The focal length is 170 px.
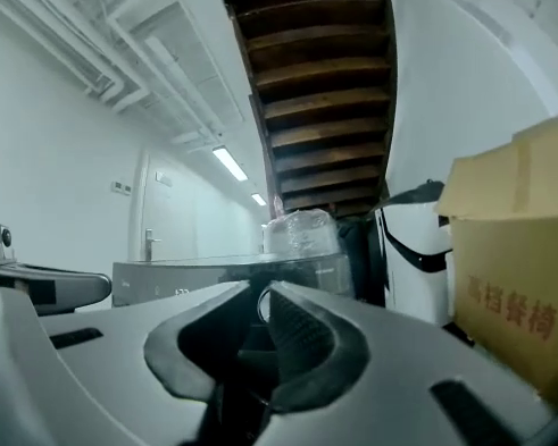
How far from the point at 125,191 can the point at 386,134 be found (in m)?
2.555

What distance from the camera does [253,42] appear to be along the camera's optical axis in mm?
848

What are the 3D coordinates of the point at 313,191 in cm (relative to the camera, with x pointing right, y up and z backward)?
(41.4, 37.6, -203.1)

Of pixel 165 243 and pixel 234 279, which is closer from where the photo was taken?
pixel 234 279

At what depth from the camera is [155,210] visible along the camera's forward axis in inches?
62.69

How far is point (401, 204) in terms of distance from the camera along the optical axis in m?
0.941

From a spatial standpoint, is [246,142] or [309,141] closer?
[309,141]

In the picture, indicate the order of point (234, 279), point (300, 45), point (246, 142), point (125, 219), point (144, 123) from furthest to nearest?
point (246, 142), point (144, 123), point (125, 219), point (300, 45), point (234, 279)

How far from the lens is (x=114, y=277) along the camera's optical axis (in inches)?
13.56

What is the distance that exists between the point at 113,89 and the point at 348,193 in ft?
8.671

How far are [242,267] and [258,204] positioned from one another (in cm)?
469.0

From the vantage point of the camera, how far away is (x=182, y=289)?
0.889 feet

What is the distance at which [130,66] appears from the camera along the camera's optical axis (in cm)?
68.1

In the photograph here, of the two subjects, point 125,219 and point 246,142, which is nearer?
point 125,219

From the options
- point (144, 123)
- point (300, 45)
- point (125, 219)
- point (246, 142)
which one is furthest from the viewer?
point (246, 142)

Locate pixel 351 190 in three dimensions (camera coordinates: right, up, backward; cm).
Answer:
(88.4, 38.1, -199.4)

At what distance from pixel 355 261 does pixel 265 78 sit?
5.974 ft

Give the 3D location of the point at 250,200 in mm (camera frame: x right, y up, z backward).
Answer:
(-770, 615, -4589)

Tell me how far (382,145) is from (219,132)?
2059mm

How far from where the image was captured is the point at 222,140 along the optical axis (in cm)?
233.4

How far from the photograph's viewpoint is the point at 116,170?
3.612 feet

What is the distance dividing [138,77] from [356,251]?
8.288 feet

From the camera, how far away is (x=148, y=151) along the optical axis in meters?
1.487
